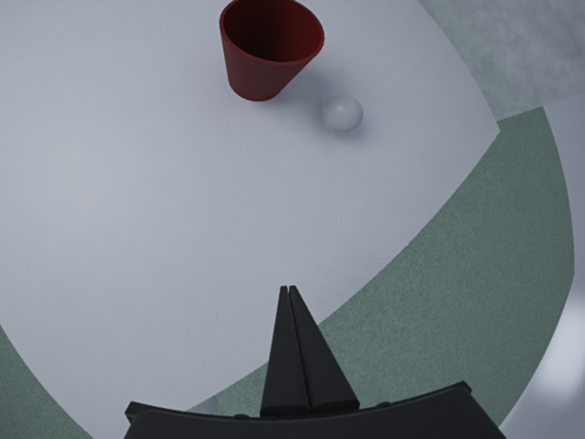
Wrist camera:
measured depth of the surface at 74,418: 16.0 centimeters
range the cup at 267,40 to the surface at 7,231: 34.9 centimeters
the surface at 201,69 depth: 22.1 centimeters
range to the cup at 267,40: 21.2 centimeters
the surface at 46,369 z distance from camera: 15.6 centimeters
depth reading for the surface at 345,59: 27.1 centimeters
camera range to the surface at 122,98: 19.7 centimeters
farther one between the surface at 7,231 and the surface at 388,92: the surface at 388,92
